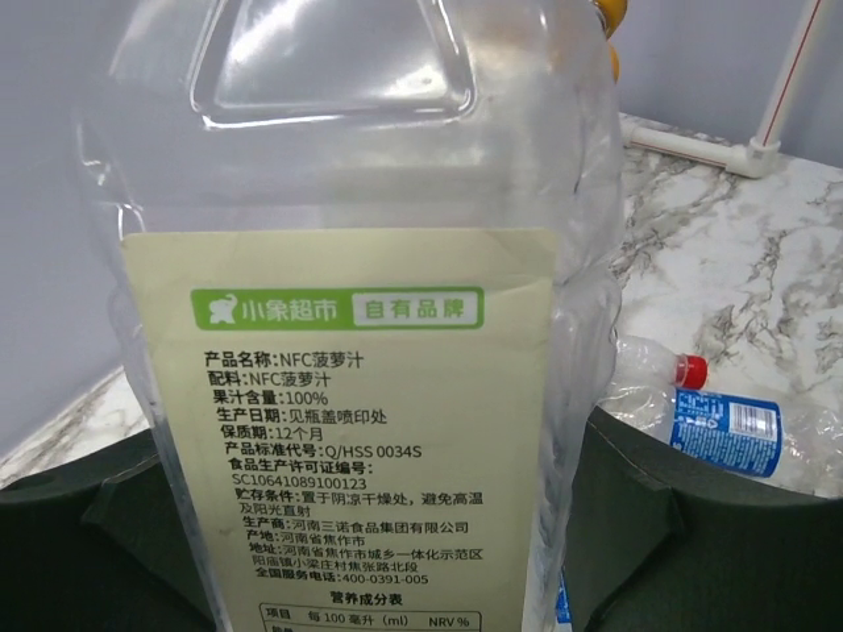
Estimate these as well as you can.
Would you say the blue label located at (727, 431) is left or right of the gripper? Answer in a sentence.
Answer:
Horizontally, the blue label located at (727, 431) is offset from the gripper to the right.
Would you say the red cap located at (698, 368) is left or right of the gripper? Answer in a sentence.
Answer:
Horizontally, the red cap located at (698, 368) is offset from the gripper to the right.
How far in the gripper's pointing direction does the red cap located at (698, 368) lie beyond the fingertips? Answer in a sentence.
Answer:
Moving straight along its axis, the tool tip reaches the level of the red cap located at (698, 368) after 185 millimeters.
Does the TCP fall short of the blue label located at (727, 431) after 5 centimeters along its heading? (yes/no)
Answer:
Yes.
